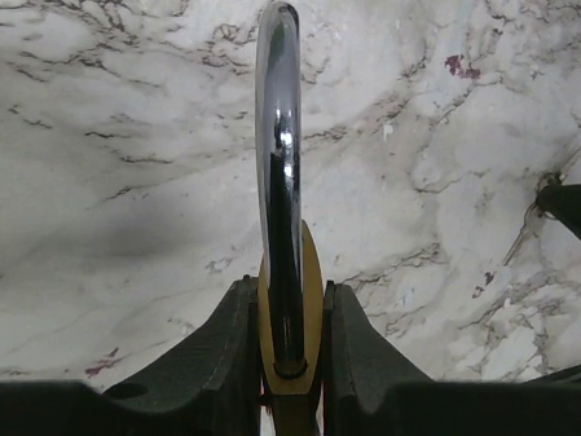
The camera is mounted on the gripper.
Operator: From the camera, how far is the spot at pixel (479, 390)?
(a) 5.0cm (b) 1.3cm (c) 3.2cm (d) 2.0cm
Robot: c
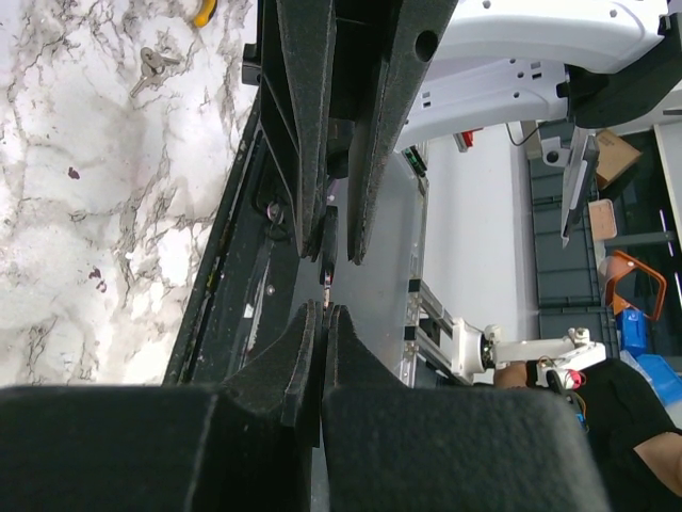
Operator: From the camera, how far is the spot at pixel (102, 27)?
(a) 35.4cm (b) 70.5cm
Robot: a
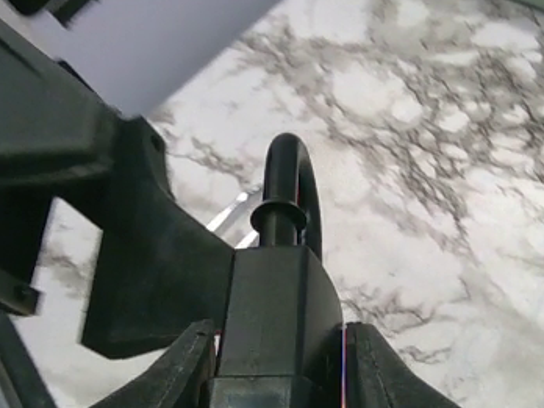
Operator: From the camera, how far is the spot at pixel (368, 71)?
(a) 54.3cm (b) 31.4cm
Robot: a
